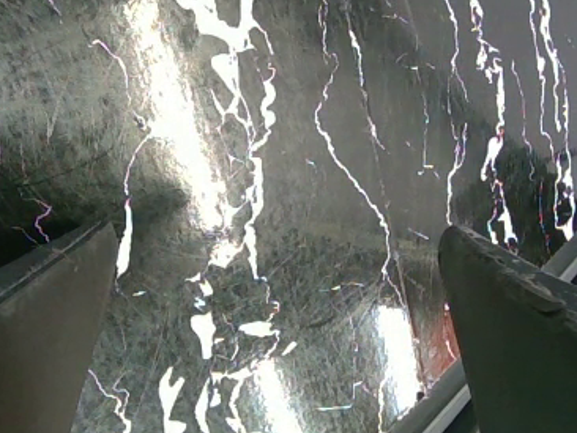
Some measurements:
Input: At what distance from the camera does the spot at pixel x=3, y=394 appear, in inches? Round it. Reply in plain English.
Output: The camera sees the spot at pixel x=3, y=394 at a depth of 4 inches.
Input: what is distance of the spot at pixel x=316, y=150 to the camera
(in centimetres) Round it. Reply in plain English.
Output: From where the picture was taken, the spot at pixel x=316, y=150 is about 20 centimetres away.
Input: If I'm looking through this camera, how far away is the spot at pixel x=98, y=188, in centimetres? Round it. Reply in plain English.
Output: Looking through the camera, the spot at pixel x=98, y=188 is about 15 centimetres away.
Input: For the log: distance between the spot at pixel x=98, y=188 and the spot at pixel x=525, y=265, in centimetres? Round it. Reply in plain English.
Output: The spot at pixel x=98, y=188 and the spot at pixel x=525, y=265 sit about 10 centimetres from each other.
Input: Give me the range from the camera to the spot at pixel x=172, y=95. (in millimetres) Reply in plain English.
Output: The spot at pixel x=172, y=95 sits 161 millimetres from the camera.
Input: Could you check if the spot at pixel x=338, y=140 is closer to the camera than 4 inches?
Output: No
